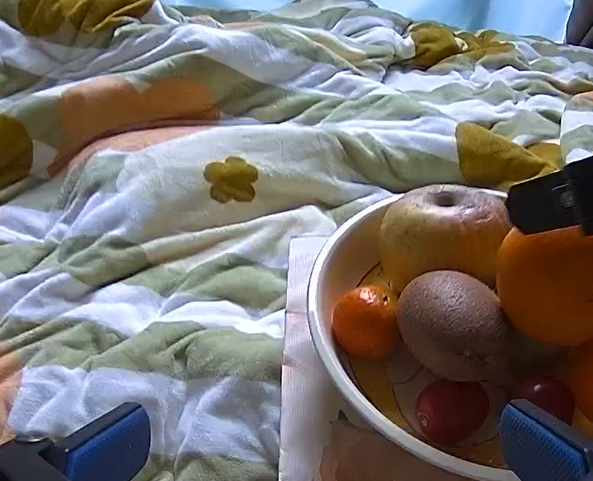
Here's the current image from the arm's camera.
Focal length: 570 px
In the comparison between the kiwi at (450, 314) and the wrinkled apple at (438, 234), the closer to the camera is the kiwi.
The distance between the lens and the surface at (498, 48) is 102 cm.
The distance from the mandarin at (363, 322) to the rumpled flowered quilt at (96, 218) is 46 cm.
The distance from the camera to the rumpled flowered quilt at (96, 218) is 63 cm.
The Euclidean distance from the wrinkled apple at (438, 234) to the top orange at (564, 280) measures 8 cm.
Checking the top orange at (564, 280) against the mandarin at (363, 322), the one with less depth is the top orange.
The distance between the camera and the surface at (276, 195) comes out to 67 cm.
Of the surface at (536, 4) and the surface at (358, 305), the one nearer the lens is the surface at (358, 305).
